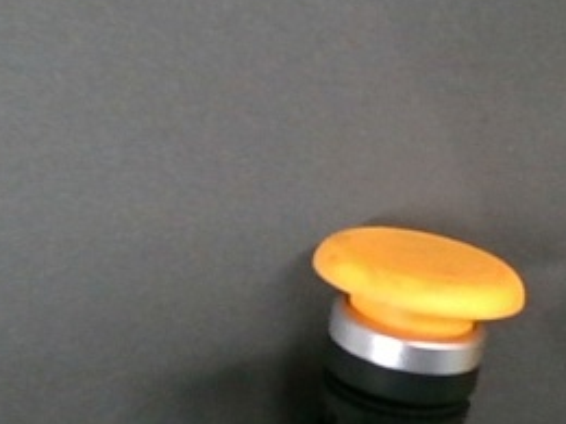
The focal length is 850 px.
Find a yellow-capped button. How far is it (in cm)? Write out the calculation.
Location: (419, 275)
Opposite edges: (311, 261), (524, 308)
Apparent span = √((524 − 311)² + (308 − 261)²) = 218 px
Actual span ≈ 3.9 cm
Depth = focal length × actual span ÷ apparent span = 850 × 3.9 ÷ 218 = 15.2 cm
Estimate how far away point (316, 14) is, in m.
0.164
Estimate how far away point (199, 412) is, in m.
0.182
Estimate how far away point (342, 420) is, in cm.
15.7
